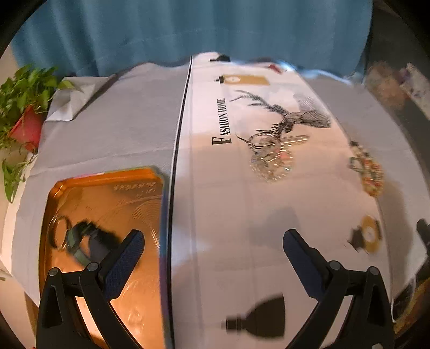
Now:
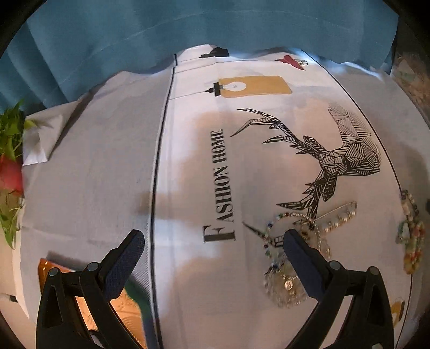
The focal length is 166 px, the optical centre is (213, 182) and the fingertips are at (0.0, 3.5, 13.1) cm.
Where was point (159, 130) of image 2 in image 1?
[183, 97]
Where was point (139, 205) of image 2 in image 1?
[168, 132]
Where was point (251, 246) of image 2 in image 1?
[241, 147]
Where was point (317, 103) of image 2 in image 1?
[287, 91]
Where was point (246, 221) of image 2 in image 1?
[238, 135]
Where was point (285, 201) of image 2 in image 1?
[261, 129]
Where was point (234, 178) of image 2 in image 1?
[230, 118]
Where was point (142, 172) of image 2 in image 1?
[171, 117]
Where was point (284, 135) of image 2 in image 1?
[261, 103]
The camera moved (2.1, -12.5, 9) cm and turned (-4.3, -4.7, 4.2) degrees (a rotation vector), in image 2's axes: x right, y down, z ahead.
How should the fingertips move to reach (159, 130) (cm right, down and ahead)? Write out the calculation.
Same point in image 1: (183, 97)
Lens distortion: too large to triangulate
Estimated depth ≈ 20.8 cm
Right of the camera ≈ -7.3 cm
Down from the camera ≈ -7.0 cm
Offset = (right, down, depth) - fingertips = (-7.3, -7.0, 20.8) - (0.0, 3.5, 13.1) = (-7.3, -10.5, 7.7) cm
Would closing now pinch that exact spot? no
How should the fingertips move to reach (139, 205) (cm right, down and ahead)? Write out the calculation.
Same point in image 1: (168, 132)
Lens distortion: too large to triangulate
Estimated depth ≈ 16.6 cm
Right of the camera ≈ -8.1 cm
Down from the camera ≈ 2.5 cm
Offset = (right, down, depth) - fingertips = (-8.1, 2.5, 16.6) - (0.0, 3.5, 13.1) = (-8.1, -1.0, 3.5) cm
Would closing now pinch that exact spot? no
